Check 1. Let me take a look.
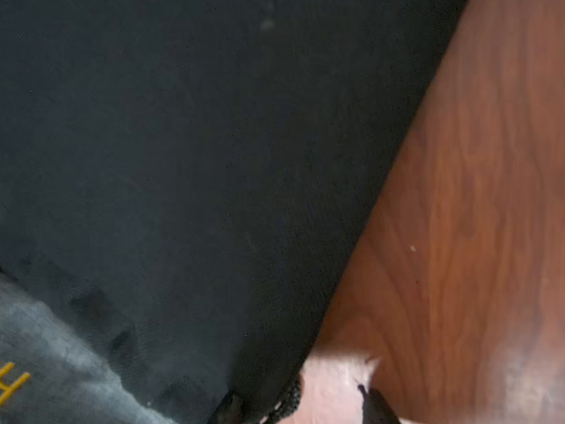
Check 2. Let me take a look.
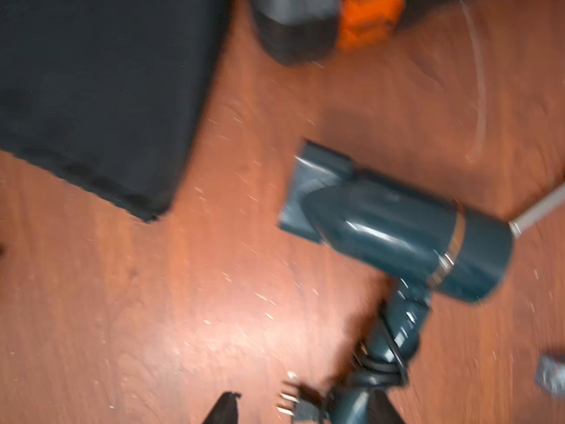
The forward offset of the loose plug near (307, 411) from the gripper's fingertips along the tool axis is twelve centimetres.
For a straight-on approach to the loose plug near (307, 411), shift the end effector zero centimetres right and seventeen centimetres down.
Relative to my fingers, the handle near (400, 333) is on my right.
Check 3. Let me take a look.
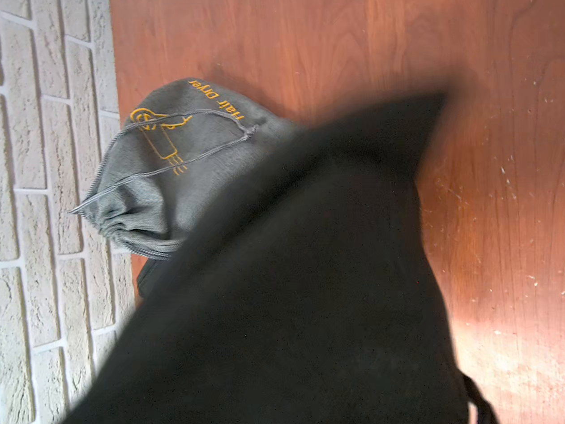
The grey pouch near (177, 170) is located twenty-seven centimetres from the end effector's fingertips.
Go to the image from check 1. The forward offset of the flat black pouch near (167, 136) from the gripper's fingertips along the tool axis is three centimetres.
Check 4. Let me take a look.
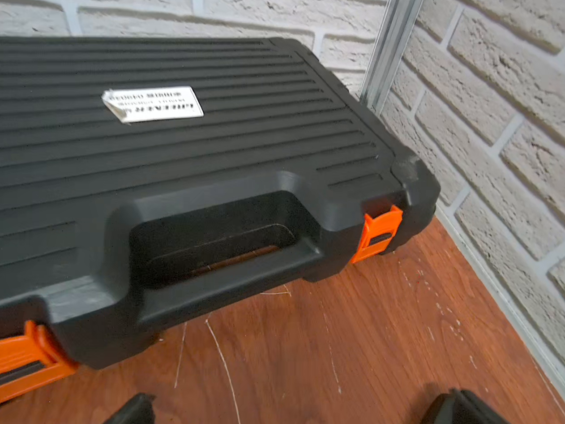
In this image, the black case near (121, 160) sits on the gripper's left.
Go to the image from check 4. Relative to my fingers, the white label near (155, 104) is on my left.
